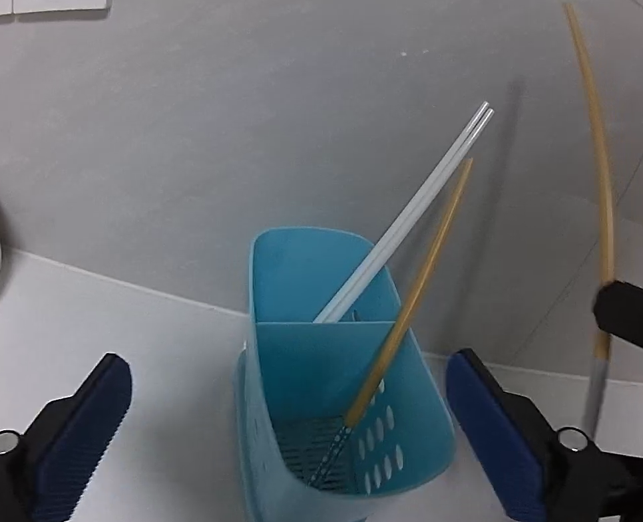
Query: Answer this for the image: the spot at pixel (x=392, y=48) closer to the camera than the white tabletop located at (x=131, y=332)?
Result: Yes
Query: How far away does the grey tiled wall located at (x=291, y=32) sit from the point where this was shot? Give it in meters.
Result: 0.18
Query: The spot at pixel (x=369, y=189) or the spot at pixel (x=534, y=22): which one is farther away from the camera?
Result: spot at pixel (x=369, y=189)
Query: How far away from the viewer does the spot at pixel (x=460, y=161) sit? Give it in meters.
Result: 0.21
